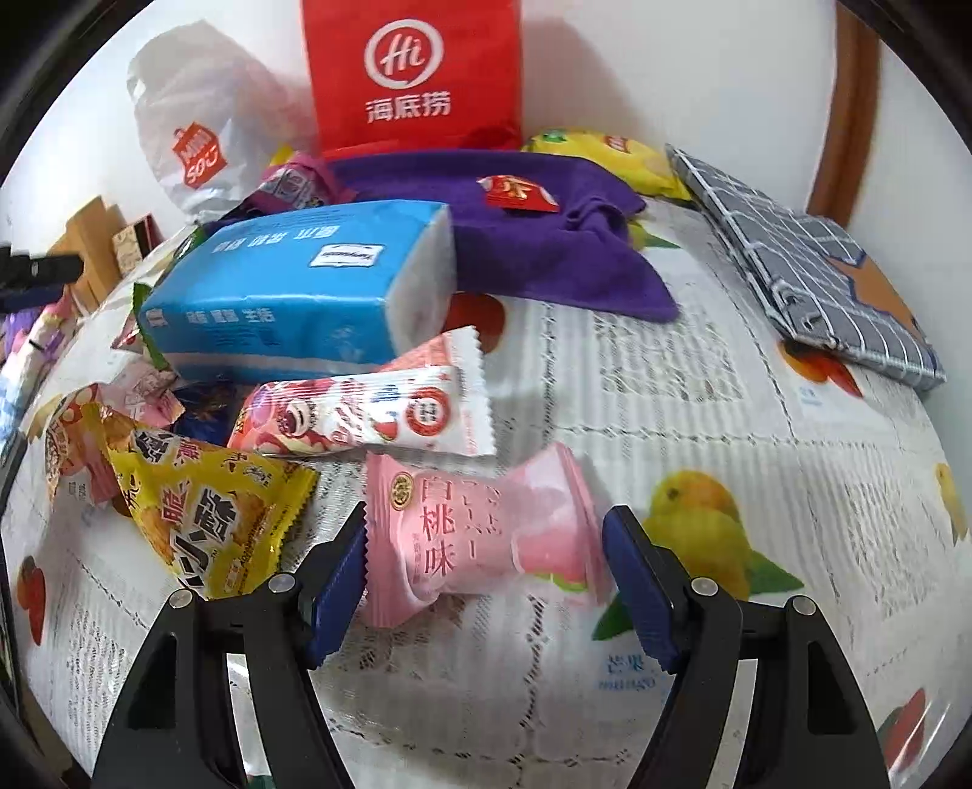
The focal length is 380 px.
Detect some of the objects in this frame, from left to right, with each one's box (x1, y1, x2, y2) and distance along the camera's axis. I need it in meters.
1. yellow plastic packet: [81, 404, 318, 598]; 0.092 m
2. blue tissue pack: [139, 200, 456, 384]; 0.112 m
3. purple cloth: [332, 150, 679, 322]; 0.175 m
4. small red candy packet: [478, 175, 560, 212]; 0.251 m
5. yellow plastic packet: [523, 129, 691, 201]; 0.309 m

